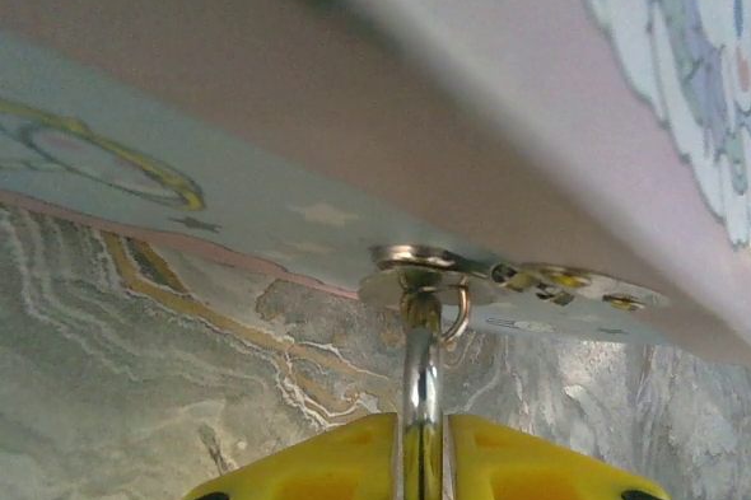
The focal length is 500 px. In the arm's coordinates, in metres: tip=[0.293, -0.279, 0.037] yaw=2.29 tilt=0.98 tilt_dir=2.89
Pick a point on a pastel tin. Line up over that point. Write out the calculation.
Pastel tin: pixel (535, 99)
Where the gripper would land: (338, 418)
Error right in the image ≈ -0.040 m (measured in the arm's xy plane; from this camera angle, the point appears right of the landing spot)
Error up in the image ≈ 0.044 m
Image right, in the arm's axes = (cos(yaw), sin(yaw)) = (cos(2.29), sin(2.29)) = (-0.659, 0.752)
Image up, in the arm's axes = (-sin(yaw), cos(yaw)) = (-0.752, -0.659)
Move = error right × image right + error up × image up = -0.040 × (-0.659, 0.752) + 0.044 × (-0.752, -0.659) = (-0.007, -0.059) m
Target = tip + move = (0.293, -0.279) + (-0.007, -0.059) = (0.286, -0.338) m
Distance to move = √((-0.007)² + (-0.059)²) = 0.059 m
Already lined up (within 0.02 m)? 0.059 ≥ 0.02, so no
